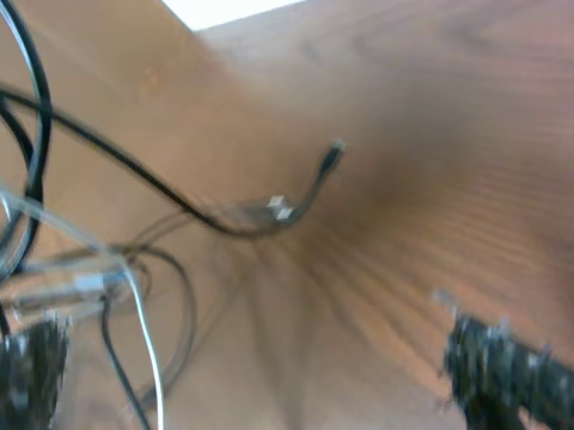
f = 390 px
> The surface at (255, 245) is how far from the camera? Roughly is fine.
0.34 m
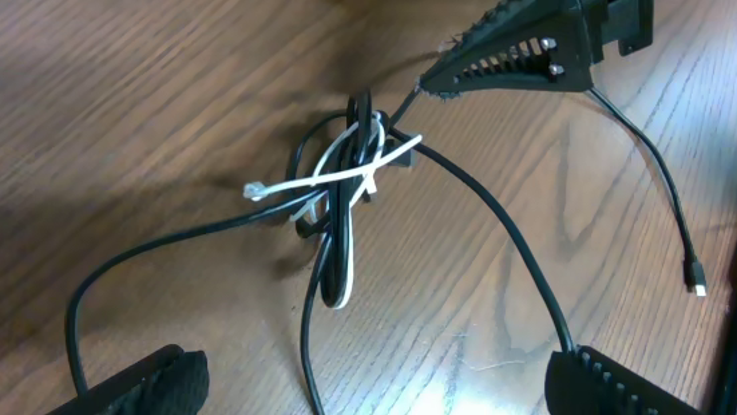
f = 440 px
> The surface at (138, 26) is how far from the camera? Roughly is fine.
0.29 m
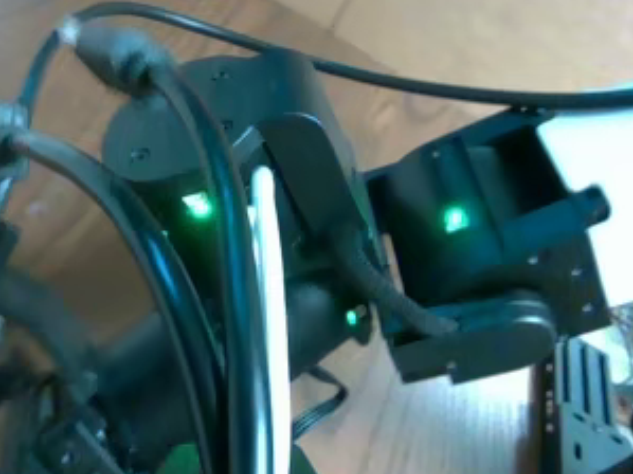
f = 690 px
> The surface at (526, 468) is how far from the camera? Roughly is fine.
0.55 m
